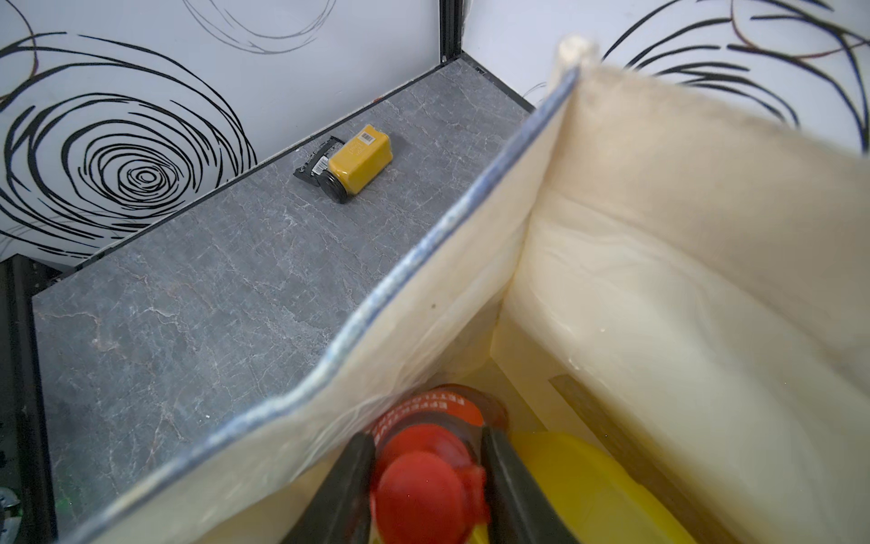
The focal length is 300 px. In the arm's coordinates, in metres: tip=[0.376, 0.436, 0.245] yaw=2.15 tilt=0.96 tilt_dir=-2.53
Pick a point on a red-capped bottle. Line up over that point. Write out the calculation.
Red-capped bottle: pixel (424, 490)
Going straight down, the gripper lands at: (428, 444)
Gap right in the picture ≈ 0.000 m
Gap up in the picture ≈ -0.009 m
Picture right, in the arm's axes = (cos(yaw), sin(yaw)) = (cos(2.15), sin(2.15)) = (-0.547, 0.837)
Picture up, in the arm's axes = (-sin(yaw), cos(yaw)) = (-0.837, -0.547)
Move = gap right × picture right + gap up × picture up = 0.000 × (-0.547, 0.837) + (-0.009) × (-0.837, -0.547) = (0.008, 0.005) m
Goal = tip + move = (0.376, 0.436) + (0.008, 0.005) = (0.384, 0.441) m
Length of the move = √(0.008² + 0.005²) = 0.009 m
Lined up already (within 0.02 m)? 0.009 < 0.02, so yes
